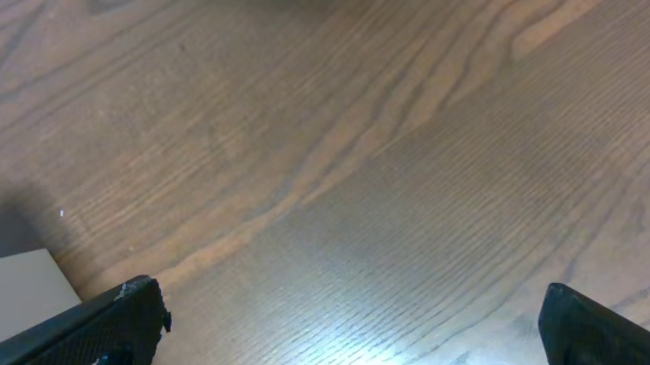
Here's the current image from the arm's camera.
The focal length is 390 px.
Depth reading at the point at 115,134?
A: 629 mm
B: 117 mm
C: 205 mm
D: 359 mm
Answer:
D
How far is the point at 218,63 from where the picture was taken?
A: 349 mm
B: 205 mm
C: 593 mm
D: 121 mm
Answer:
A
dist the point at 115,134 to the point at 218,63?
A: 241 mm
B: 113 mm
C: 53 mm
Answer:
B
